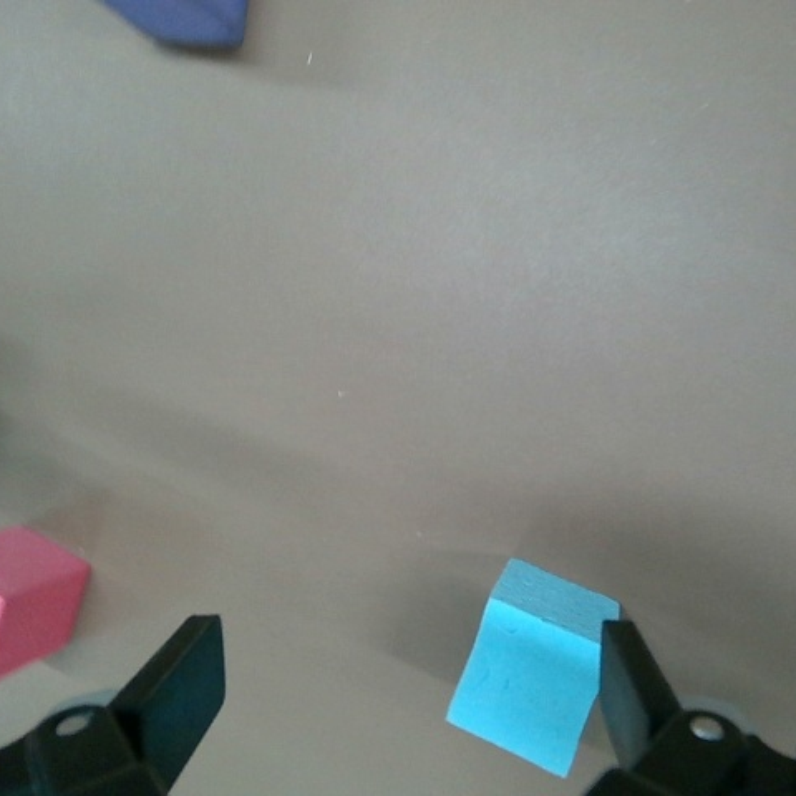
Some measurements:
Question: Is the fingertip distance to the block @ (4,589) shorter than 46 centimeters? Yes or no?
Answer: Yes.

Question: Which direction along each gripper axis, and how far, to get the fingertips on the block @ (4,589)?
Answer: 24.3 centimeters to the left, 6.8 centimeters down, 18.7 centimeters forward.

